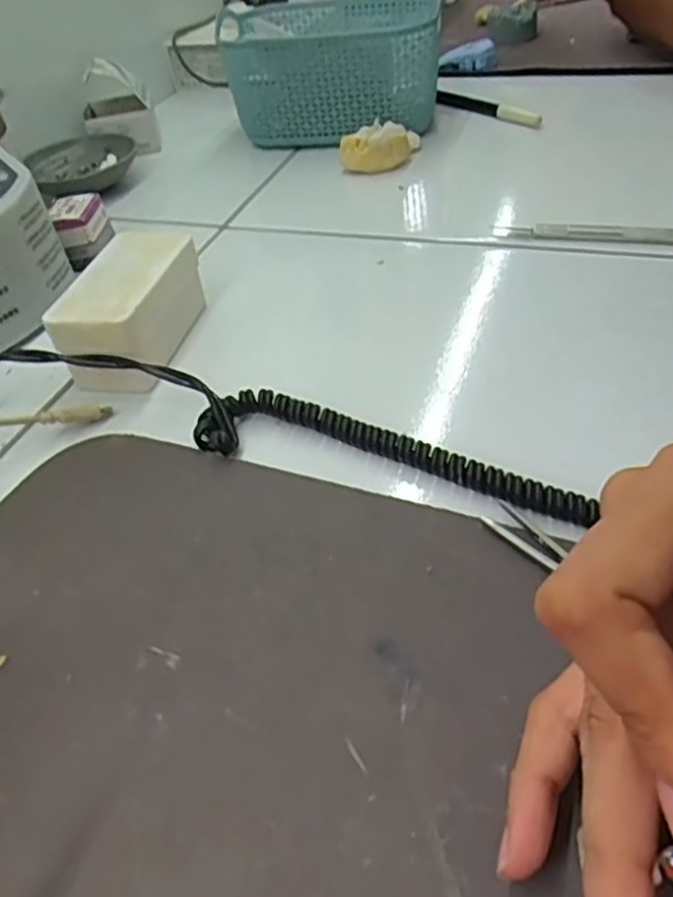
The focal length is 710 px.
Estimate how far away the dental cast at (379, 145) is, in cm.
51.9
